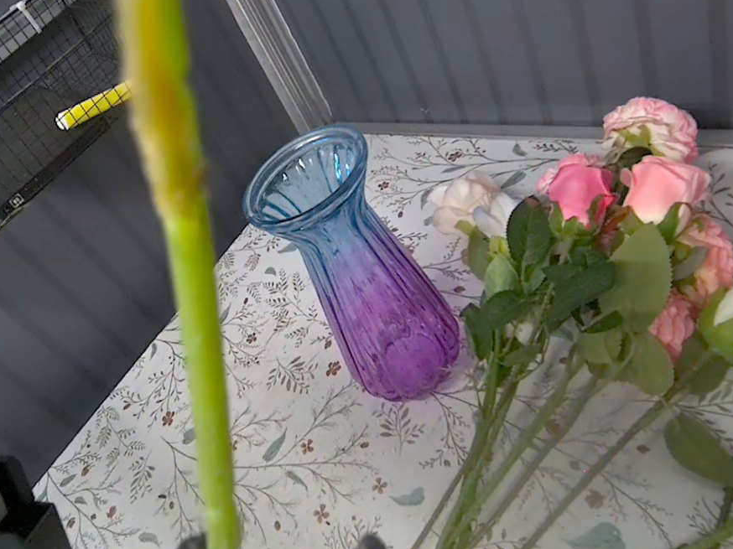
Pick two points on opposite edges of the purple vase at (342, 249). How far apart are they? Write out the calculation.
Actual size ≈ 22.8 cm
Edge pixels: (288, 144), (418, 397)
Size in pixels = √((418 − 288)² + (397 − 144)²) = 284 px
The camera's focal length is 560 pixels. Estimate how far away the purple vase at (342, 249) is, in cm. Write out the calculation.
Distance from the camera = focal length × actual size / size in pixels = 560 × 22.8 / 284 = 45.0 cm
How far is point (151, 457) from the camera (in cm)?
61.6
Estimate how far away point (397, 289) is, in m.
0.44
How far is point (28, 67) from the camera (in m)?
0.64
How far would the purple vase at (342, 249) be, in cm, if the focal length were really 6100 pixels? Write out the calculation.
Distance from the camera = focal length × actual size / size in pixels = 6100 × 22.8 / 284 = 489.7 cm
